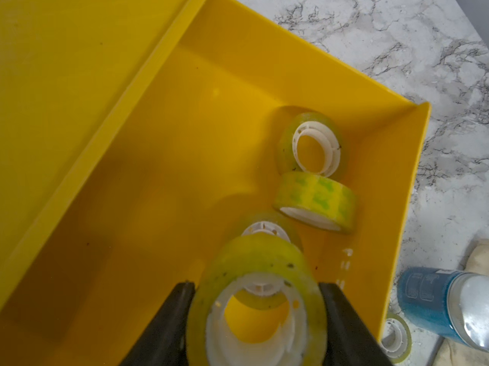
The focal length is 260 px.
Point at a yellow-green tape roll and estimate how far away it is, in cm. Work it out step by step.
Location: (314, 199)
Endpoints: (279, 187), (354, 214)
Size in pixels = √((354 − 279)² + (214 − 187)²) = 80 px
Physical size ≈ 4.2 cm
Distance = focal length × physical size / size in pixels = 260 × 4.2 / 80 = 13.7 cm
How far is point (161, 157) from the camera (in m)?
0.157
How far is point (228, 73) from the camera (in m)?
0.173
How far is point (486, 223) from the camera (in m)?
0.362
